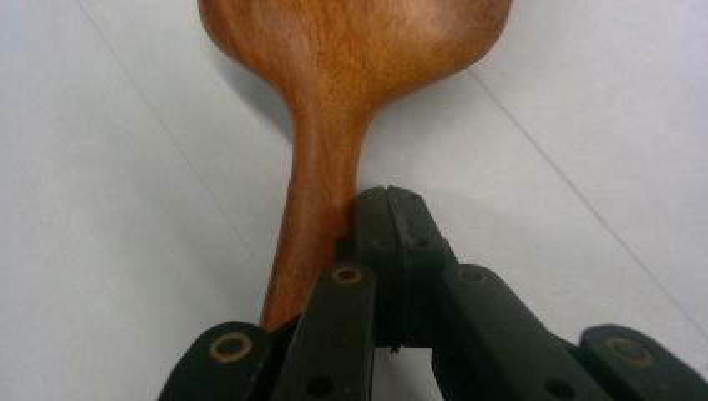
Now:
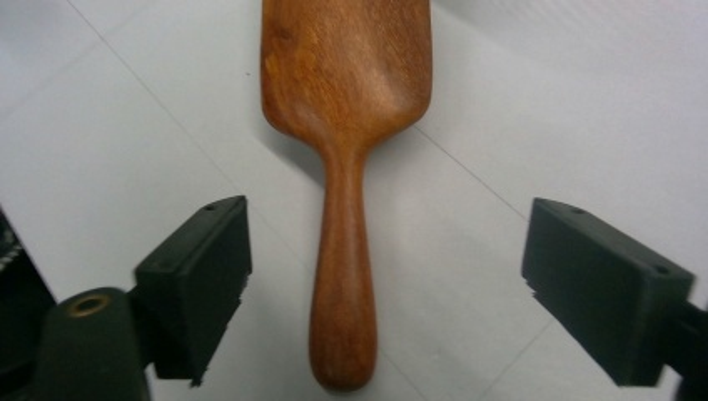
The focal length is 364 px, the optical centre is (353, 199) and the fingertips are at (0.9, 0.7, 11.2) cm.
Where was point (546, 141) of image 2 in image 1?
[691, 115]
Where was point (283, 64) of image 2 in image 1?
out of view
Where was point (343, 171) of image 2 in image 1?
[323, 143]
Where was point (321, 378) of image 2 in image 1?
out of view
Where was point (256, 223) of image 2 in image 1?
[199, 197]
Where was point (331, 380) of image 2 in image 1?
out of view
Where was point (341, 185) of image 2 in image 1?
[317, 169]
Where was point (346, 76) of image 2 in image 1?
out of view
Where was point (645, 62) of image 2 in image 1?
out of view
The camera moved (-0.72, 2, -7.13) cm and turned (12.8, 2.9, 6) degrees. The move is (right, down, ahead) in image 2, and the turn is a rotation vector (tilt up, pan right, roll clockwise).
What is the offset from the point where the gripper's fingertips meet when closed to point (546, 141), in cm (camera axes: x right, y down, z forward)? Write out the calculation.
Same point in image 1: (691, 115)
Lens distortion: small
With the camera's turn undone = (691, 115) rotated by (-12.8, -2.9, -6) degrees = (642, 168)
Disparity in x = 642 - 546 = 96 px
Pixels from centre = 642 - 353 = 289 px
Depth = (focal length * move right - pixels from centre * move ahead) / disparity = (364 * (-0.72) - 289 * (-7.13)) / 96 = (-262.08 - (-2060.57)) / 96 = 1798.49 / 96 = 18.7 cm
Right of the camera ≈ 10.0 cm
Down from the camera ≈ -3.1 cm
From the fingertips = (right, down, depth) - fingertips = (10.0, -3.1, 18.7) - (0.9, 0.7, 11.2) = (9.1, -3.8, 7.5) cm
Between the fingers? no
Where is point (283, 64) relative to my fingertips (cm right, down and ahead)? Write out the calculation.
Same point in image 1: out of view, so can't triangulate
Depth by eye ≈ 16.9 cm
Right of the camera = (x - centre x) * depth / focal length = (283 - 353) * 16.9 / 364 = -3.2 cm
Down from the camera = (y - centre y) * depth / focal length = (64 - 199) * 16.9 / 364 = -6.3 cm
From the fingertips = (right, down, depth) - fingertips = (-3.2, -6.3, 16.9) - (0.9, 0.7, 11.2) = (-4.1, -7.0, 5.7) cm
Between the fingers? no
